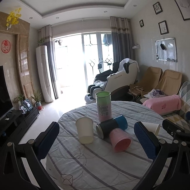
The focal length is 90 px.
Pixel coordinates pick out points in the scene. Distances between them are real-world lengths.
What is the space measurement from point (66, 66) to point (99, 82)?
1574mm

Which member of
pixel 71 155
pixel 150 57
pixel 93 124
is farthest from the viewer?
pixel 150 57

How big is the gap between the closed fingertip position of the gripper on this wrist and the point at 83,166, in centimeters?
19.4

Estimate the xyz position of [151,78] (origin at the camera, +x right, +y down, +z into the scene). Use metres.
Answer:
(1.270, -0.377, 1.731)

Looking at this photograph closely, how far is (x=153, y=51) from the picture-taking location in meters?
1.558

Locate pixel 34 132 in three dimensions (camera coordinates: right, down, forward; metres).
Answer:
(-1.107, 0.682, 1.262)

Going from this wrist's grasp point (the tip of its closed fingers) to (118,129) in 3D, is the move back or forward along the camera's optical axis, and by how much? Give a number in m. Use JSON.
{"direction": "forward", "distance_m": 0.156}

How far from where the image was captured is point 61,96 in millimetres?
2922

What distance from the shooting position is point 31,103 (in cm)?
172.4

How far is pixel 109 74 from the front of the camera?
230.5 centimetres

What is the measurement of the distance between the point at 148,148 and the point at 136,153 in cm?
22.5

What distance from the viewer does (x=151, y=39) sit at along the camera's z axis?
4.833 feet

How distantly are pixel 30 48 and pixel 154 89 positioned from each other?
127.30 inches

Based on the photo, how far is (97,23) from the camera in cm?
222.0

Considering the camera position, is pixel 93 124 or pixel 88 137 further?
pixel 93 124

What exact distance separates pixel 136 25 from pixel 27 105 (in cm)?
356.0

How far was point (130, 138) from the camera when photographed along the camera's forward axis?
0.798 ft

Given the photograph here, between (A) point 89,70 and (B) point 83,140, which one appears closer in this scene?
(B) point 83,140

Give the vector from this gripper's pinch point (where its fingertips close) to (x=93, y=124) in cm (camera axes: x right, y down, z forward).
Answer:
(-0.7, 10.1, 27.1)

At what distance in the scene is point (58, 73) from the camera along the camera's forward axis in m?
3.097

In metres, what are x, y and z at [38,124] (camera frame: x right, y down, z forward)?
(-1.171, 0.593, 1.512)

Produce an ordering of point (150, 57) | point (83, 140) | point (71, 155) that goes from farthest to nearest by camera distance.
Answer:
point (150, 57), point (83, 140), point (71, 155)

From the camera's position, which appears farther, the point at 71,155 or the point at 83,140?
the point at 83,140

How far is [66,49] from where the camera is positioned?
2.848 m

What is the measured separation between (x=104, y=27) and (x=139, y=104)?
280.5 cm

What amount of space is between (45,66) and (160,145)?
2.792 m

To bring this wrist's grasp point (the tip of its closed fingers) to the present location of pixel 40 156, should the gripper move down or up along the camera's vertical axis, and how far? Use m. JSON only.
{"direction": "down", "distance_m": 0.019}
